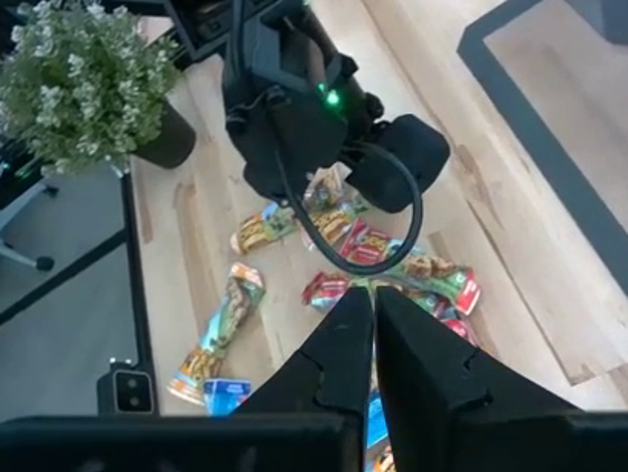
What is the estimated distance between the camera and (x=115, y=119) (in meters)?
0.50

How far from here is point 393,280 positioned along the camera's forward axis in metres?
0.41

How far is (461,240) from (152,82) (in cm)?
33.6

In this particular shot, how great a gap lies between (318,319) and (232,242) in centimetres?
13.6

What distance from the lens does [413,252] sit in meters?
0.41

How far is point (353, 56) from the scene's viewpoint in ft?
1.81

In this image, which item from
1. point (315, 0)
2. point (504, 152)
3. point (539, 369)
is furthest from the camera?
point (315, 0)

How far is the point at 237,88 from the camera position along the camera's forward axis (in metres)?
0.26

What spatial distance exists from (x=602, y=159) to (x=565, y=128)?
0.134 feet

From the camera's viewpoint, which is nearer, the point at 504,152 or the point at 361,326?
the point at 361,326

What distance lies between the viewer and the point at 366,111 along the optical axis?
0.37 meters

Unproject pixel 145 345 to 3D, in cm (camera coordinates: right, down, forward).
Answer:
(-18.3, 11.8, 55.2)

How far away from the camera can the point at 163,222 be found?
0.61 metres

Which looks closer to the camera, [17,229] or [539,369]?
[539,369]

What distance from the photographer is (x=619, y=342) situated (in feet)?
1.09

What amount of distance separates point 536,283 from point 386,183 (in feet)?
0.47

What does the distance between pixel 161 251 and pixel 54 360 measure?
1.64 meters

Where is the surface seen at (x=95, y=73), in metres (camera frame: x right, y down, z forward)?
(-0.209, -0.157, 0.484)

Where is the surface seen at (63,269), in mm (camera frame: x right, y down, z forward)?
(-1047, 141, 2132)

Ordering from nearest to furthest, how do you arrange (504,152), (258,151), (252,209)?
(258,151)
(504,152)
(252,209)

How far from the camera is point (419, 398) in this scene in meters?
0.07

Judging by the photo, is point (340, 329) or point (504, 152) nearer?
point (340, 329)

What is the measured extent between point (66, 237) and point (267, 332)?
201.2 cm
